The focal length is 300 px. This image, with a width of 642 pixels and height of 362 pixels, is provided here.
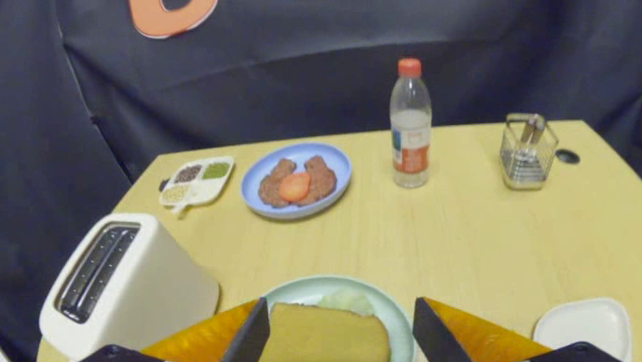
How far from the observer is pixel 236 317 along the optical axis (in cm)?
12.0

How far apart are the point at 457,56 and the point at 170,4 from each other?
0.761m

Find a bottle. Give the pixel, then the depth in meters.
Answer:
(410,123), 0.408 meters

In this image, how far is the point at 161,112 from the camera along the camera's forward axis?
2.542ft

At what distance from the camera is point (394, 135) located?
0.443m

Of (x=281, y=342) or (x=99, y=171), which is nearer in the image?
(x=281, y=342)

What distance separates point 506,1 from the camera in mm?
486

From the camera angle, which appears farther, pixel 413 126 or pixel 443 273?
pixel 413 126

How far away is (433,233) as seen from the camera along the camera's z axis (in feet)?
1.316

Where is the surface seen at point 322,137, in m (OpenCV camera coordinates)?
(0.004, -0.115, 0.691)

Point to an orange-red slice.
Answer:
(294,187)

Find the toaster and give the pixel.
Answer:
[126,285]

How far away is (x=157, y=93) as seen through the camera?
0.737 meters

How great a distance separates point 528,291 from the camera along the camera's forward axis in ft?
0.923

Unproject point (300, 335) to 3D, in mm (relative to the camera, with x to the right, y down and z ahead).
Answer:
(-24, 181, 268)

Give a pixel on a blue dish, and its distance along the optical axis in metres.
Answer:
[262, 202], 0.513 metres

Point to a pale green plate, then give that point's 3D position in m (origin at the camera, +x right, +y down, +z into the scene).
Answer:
(400, 341), at (0.081, 0.199, 0.270)

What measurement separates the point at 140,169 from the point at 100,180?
0.535 feet

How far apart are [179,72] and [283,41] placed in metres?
0.305

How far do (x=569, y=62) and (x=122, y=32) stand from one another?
4.148 feet

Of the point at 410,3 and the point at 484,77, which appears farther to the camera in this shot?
the point at 484,77

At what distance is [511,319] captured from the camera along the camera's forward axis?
0.259 meters

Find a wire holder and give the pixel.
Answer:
(527, 153)
